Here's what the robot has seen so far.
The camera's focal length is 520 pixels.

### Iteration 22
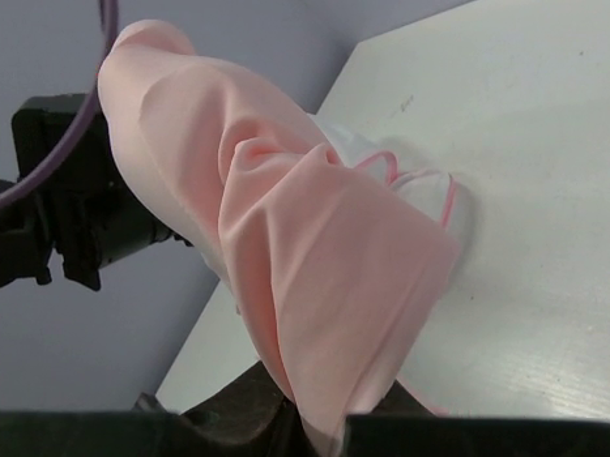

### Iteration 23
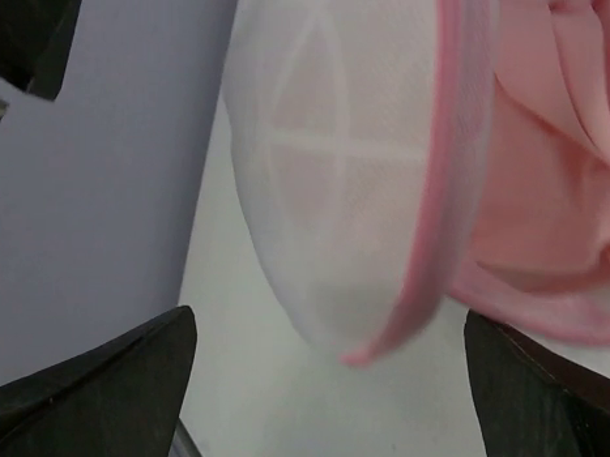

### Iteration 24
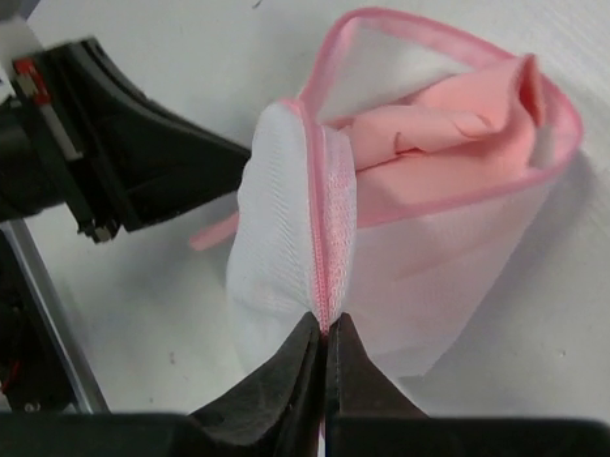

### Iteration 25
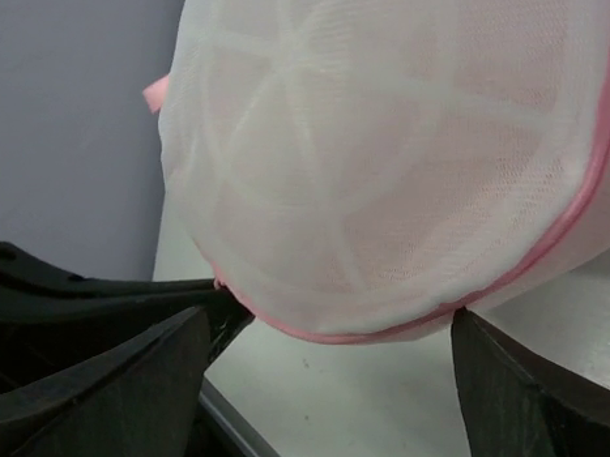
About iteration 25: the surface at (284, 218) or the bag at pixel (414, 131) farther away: The surface at (284, 218)
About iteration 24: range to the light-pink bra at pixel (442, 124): 26 cm
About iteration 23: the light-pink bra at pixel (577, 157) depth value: 21 cm
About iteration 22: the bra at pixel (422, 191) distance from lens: 56 cm
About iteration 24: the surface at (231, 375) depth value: 37 cm
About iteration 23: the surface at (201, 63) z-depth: 66 cm
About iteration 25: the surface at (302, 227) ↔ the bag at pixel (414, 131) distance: 4 cm
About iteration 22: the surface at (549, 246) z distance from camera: 40 cm
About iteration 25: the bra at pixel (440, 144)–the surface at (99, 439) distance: 9 cm
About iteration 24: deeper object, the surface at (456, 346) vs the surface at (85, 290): The surface at (85, 290)
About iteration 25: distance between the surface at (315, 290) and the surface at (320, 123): 5 cm
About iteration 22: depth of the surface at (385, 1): 82 cm
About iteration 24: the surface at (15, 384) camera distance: 48 cm
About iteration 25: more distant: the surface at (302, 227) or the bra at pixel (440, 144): The surface at (302, 227)
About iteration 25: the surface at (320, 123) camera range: 14 cm
